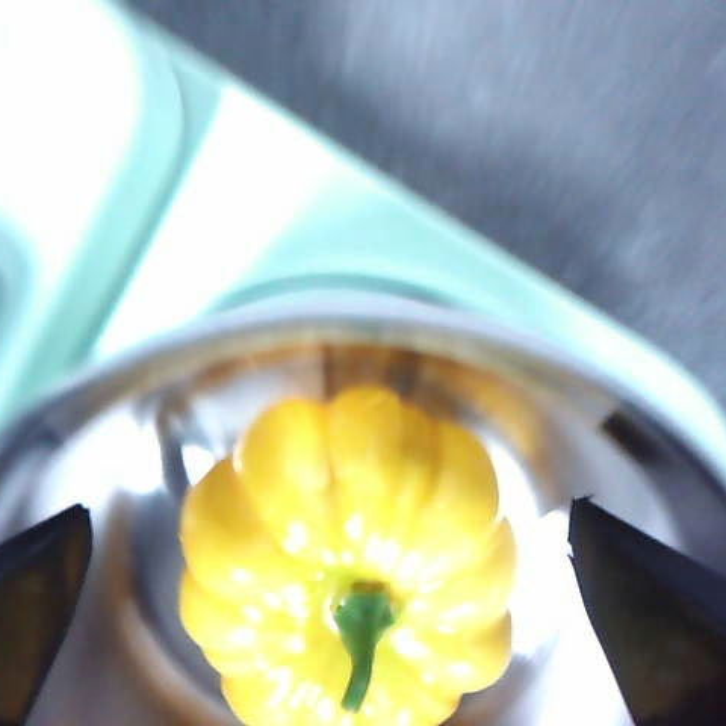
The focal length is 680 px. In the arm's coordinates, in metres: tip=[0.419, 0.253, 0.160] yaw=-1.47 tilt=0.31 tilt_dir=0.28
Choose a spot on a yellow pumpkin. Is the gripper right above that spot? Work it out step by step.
Yellow pumpkin: pixel (348, 552)
Where the gripper would land: (337, 503)
Offset right in the image ≈ 0.003 m
Offset up in the image ≈ -0.009 m
Image right, in the arm's axes = (cos(yaw), sin(yaw)) = (cos(-1.47), sin(-1.47)) = (0.101, -0.995)
Image up, in the arm's axes = (-sin(yaw), cos(yaw)) = (0.995, 0.101)
Move = offset right × image right + offset up × image up = 0.003 × (0.101, -0.995) + (-0.009) × (0.995, 0.101) = (-0.009, -0.004) m
Target = tip + move = (0.419, 0.253) + (-0.009, -0.004) = (0.410, 0.249) m
Length of the move = √((-0.009)² + (-0.004)²) = 0.010 m
Lined up (within 0.02 m)? 0.010 < 0.02, so yes
